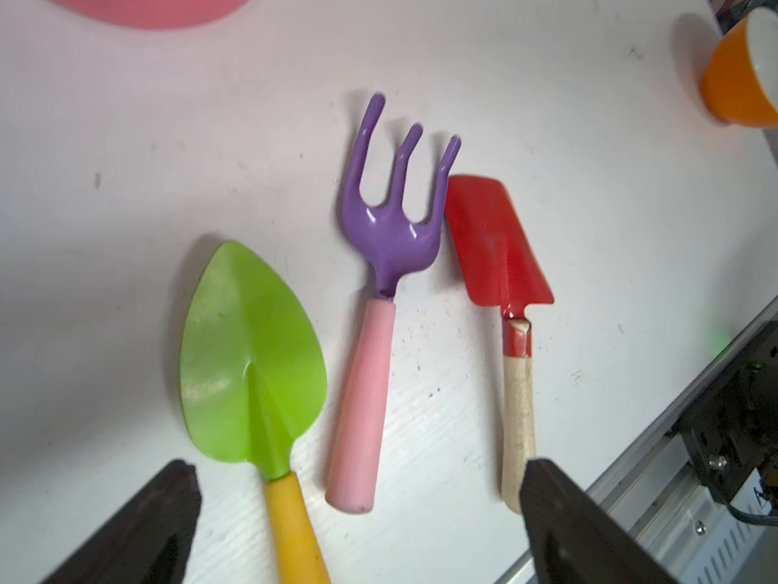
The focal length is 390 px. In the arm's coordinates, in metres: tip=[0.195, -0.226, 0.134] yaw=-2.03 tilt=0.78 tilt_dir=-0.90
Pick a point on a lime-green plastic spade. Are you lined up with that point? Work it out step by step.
Lime-green plastic spade: at (250, 357)
Spot straight below the gripper: (270, 408)
Gap right in the image ≈ -0.011 m
Gap up in the image ≈ 0.025 m
Image right, in the arm's axes = (cos(yaw), sin(yaw)) = (cos(-2.03), sin(-2.03)) = (-0.443, -0.896)
Image up, in the arm's axes = (-sin(yaw), cos(yaw)) = (0.896, -0.443)
Move = gap right × image right + gap up × image up = -0.011 × (-0.443, -0.896) + 0.025 × (0.896, -0.443) = (0.027, -0.001) m
New position = tip + move = (0.195, -0.226) + (0.027, -0.001) = (0.222, -0.227) m
Length of the move = √(0.027² + (-0.001)²) = 0.027 m
Lined up (within 0.02 m)? 0.027 ≥ 0.02, so no
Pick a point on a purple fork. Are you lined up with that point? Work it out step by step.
Purple fork: at (397, 245)
Spot straight below the gripper: (270, 408)
Gap right in the image ≈ 0.074 m
Gap up in the image ≈ 0.088 m
Image right, in the arm's axes = (cos(yaw), sin(yaw)) = (cos(-2.03), sin(-2.03)) = (-0.443, -0.896)
Image up, in the arm's axes = (-sin(yaw), cos(yaw)) = (0.896, -0.443)
Move = gap right × image right + gap up × image up = 0.074 × (-0.443, -0.896) + 0.088 × (0.896, -0.443) = (0.046, -0.105) m
New position = tip + move = (0.195, -0.226) + (0.046, -0.105) = (0.241, -0.331) m
Length of the move = √(0.046² + (-0.105)²) = 0.115 m
Lined up (within 0.02 m)? 0.115 ≥ 0.02, so no
